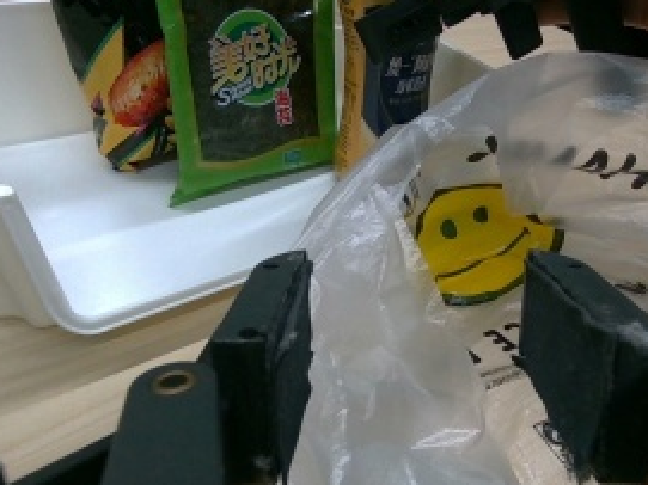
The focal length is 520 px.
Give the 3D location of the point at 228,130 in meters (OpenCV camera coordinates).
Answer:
(-0.052, -0.063, 0.298)

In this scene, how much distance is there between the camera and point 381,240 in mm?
144

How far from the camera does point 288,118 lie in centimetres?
31.9

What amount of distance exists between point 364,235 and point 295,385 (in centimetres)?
6.7

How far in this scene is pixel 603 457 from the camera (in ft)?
0.231

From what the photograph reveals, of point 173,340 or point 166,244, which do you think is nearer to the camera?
point 173,340

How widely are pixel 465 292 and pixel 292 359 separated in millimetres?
203

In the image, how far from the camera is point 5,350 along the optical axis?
9.05 inches

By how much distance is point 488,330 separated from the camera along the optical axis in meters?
0.256

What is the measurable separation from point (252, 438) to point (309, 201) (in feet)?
0.840

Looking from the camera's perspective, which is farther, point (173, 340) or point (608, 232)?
point (608, 232)

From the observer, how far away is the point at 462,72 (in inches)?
12.88

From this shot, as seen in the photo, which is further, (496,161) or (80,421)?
(496,161)

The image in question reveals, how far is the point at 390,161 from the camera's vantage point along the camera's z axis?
16.4 centimetres

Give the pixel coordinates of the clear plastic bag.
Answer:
[587, 242]

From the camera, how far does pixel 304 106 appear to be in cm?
32.3

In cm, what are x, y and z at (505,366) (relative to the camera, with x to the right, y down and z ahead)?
(8.7, 5.9, 23.9)

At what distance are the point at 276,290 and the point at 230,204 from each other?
23.6 centimetres
